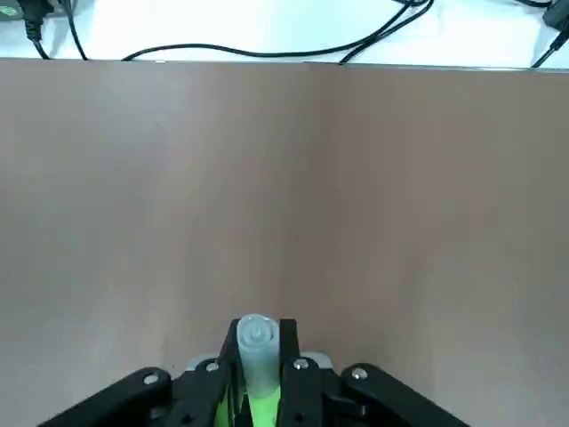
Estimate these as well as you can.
- the point at (95, 101) depth value: 0.374 m
- the point at (444, 320) z-depth: 0.283 m
- the point at (468, 209) depth: 0.308 m
- range the point at (354, 293) to the point at (361, 92): 0.201 m
- the point at (146, 241)/the point at (522, 388) farther from lens: the point at (146, 241)
- the point at (354, 293) range from camera: 0.295 m
- the point at (361, 92) z distance from camera: 0.351 m
